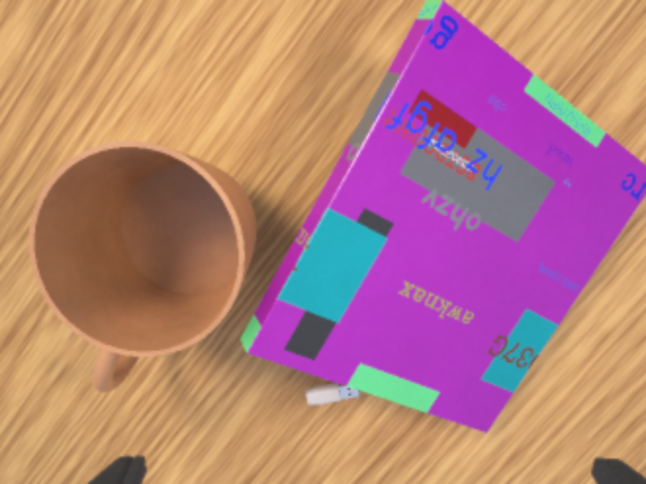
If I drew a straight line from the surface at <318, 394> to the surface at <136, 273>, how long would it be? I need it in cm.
13.0

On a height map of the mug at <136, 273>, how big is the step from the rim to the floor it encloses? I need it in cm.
8.7

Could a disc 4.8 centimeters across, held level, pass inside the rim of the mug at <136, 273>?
Yes.

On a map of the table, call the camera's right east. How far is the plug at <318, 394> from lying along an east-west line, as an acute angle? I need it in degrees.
13

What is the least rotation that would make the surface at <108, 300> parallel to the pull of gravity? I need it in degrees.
5

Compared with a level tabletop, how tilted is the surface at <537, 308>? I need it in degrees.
26

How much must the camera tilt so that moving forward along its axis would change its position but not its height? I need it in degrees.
82

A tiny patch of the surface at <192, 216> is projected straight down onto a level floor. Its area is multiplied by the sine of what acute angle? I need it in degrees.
90

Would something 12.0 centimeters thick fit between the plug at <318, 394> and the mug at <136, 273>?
No.

